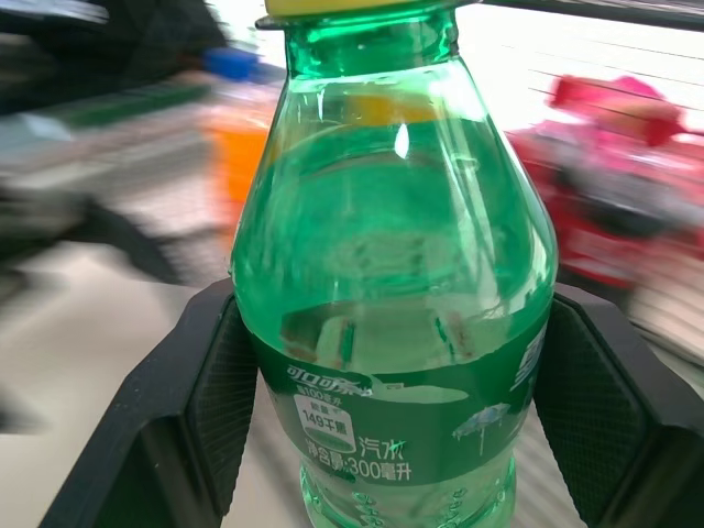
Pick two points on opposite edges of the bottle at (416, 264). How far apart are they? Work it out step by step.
Physical span ~ 5.3 cm
Edges: (232, 264), (556, 264)
Span in pixels = 556 - 232 = 324 px
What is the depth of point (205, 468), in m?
0.063
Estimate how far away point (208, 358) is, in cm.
6.6
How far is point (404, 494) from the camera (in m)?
0.076
